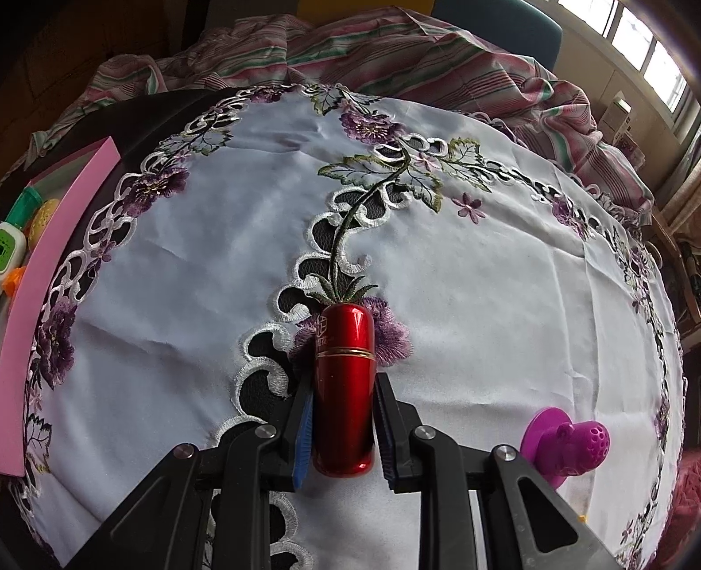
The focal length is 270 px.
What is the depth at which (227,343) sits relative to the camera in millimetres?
119

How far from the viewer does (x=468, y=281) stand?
0.523 ft

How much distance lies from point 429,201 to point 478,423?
0.15 meters

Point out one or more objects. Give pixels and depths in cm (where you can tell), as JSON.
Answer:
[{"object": "red metal tube", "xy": [344, 353], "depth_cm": 10.2}, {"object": "embroidered white cloth", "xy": [483, 286], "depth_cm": 16.0}, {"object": "pink box wall", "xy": [45, 264]}]

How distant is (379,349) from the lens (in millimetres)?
130

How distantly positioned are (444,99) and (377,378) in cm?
41.6

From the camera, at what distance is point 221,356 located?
0.379 ft

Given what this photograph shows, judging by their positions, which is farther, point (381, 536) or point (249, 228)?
point (249, 228)

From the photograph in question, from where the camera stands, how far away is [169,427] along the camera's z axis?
0.09 m

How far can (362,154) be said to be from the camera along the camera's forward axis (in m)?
0.20

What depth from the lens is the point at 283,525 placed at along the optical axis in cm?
8.1

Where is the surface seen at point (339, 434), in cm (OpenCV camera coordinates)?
(-0.4, 5.6, 9.2)

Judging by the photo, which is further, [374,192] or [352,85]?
[352,85]

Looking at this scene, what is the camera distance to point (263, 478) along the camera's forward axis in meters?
0.06

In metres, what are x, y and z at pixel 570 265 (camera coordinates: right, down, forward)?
(0.197, -0.022, 0.186)

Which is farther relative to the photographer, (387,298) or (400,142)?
(400,142)

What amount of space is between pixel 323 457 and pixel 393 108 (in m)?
0.32

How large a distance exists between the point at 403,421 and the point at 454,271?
107 mm
